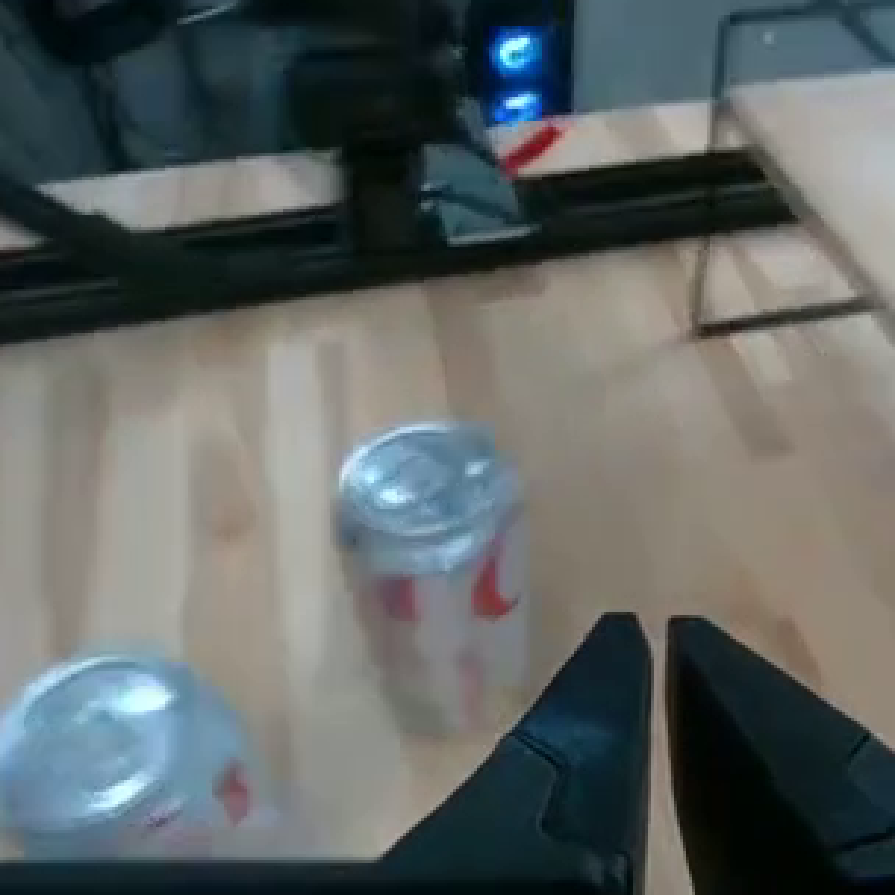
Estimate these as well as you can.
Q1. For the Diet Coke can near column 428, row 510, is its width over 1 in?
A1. yep

